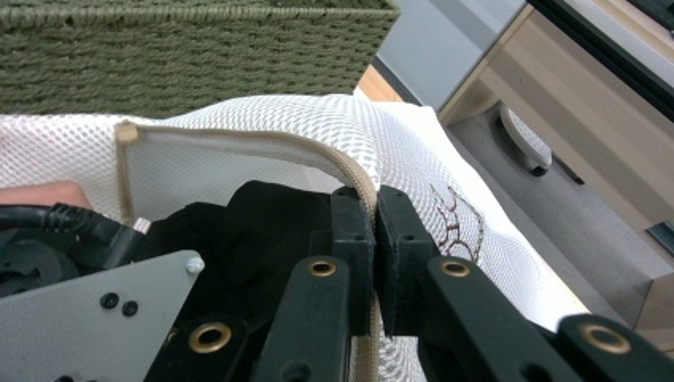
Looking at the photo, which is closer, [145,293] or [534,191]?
[145,293]

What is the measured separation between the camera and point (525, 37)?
120.7 centimetres

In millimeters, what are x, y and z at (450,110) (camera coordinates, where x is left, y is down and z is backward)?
(-497, -347, -1499)

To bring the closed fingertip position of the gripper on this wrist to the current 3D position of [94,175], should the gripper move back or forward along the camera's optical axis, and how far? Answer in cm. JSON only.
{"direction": "forward", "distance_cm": 6.4}

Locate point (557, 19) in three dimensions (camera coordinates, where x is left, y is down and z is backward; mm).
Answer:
(-544, -421, -844)

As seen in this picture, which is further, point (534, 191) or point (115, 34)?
point (534, 191)

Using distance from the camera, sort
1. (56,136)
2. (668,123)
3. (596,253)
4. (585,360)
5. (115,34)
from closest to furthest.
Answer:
(585,360) → (56,136) → (115,34) → (668,123) → (596,253)

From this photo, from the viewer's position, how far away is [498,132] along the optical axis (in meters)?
1.80

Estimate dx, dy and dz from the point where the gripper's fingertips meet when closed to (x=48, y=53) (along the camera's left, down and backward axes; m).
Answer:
(0.174, -0.085, -0.084)

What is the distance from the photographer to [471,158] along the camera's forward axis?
1.58 metres

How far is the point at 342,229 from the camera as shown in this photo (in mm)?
83

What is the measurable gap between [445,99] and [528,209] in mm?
609

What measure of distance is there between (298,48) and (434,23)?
1285mm

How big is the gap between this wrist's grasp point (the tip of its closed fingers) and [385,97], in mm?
421

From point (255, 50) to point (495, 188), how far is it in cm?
145.4

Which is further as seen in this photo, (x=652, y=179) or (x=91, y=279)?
(x=652, y=179)

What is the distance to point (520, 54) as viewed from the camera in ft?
4.06

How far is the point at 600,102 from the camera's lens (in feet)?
3.63

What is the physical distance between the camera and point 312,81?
370mm

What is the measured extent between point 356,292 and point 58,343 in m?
0.08

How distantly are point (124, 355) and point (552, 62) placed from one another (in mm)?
1420

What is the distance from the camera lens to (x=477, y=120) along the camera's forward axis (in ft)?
5.91

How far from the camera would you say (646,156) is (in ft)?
3.48

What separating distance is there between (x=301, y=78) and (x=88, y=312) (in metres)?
0.30

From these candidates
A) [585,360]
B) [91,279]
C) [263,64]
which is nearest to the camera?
[585,360]

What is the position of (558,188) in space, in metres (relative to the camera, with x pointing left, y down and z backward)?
(-1.108, -0.010, -1.710)

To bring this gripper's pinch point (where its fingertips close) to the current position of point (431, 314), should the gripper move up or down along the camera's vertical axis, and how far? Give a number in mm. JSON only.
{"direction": "down", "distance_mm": 18}
